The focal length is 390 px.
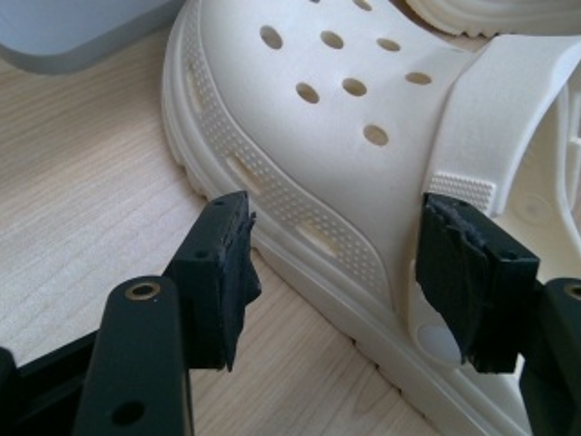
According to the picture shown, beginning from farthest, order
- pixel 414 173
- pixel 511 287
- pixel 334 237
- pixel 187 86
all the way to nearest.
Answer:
pixel 187 86
pixel 334 237
pixel 414 173
pixel 511 287

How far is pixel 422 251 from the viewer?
9.7 cm

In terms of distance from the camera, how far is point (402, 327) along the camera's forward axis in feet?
0.44

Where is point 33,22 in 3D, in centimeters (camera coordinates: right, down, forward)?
(-10.8, -8.2, 16.5)

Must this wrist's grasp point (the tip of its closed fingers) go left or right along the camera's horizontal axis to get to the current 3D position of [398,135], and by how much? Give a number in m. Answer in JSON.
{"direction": "right", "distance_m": 0.020}

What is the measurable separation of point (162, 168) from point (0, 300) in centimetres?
7.7

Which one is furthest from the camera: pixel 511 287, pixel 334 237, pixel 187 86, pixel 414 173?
pixel 187 86

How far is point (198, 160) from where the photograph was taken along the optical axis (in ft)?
0.51

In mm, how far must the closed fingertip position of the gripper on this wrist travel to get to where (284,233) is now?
34

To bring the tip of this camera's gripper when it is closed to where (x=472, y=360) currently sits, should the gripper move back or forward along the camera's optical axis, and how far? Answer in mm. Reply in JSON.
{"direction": "back", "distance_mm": 33}

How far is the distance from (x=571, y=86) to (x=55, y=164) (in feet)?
0.64

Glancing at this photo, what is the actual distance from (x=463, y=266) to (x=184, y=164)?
0.397 feet

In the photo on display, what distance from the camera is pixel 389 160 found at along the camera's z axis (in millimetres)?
107

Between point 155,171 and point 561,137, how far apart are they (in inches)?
6.32

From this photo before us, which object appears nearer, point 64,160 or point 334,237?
point 334,237

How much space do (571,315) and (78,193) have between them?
0.16 m

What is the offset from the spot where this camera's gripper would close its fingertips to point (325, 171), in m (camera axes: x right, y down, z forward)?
(0.000, -0.021, 0.015)

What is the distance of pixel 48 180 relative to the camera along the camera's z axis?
0.16m

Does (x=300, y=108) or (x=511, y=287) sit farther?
(x=300, y=108)

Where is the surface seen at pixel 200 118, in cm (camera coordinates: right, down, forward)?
(-3.4, -3.7, 14.8)

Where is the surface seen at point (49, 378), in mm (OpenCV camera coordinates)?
(-40, 27, 65)

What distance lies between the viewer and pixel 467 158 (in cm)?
9.4

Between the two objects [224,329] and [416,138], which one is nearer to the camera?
[224,329]

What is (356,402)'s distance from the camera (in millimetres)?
166

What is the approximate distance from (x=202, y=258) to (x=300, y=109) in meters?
0.07

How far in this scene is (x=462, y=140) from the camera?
10.8 cm

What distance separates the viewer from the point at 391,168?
10.4 centimetres
